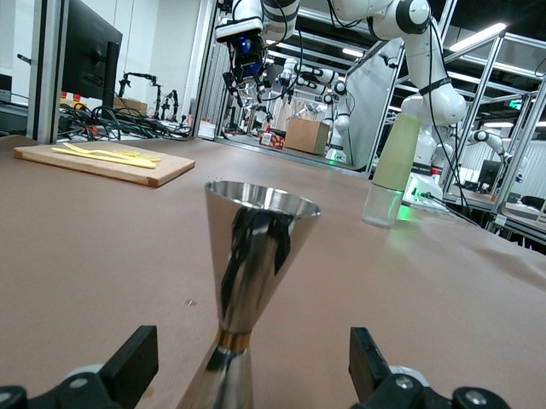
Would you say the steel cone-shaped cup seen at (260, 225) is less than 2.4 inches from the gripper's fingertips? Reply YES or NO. NO
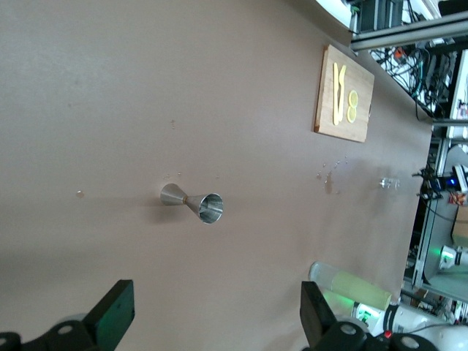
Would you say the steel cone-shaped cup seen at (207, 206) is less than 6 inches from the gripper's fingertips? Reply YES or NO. NO
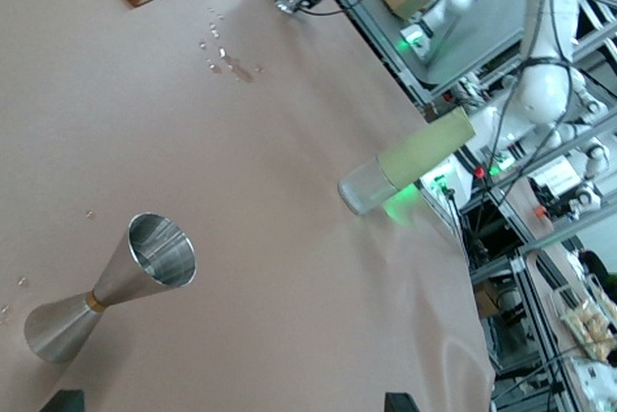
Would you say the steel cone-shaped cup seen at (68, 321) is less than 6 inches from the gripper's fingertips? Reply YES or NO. NO
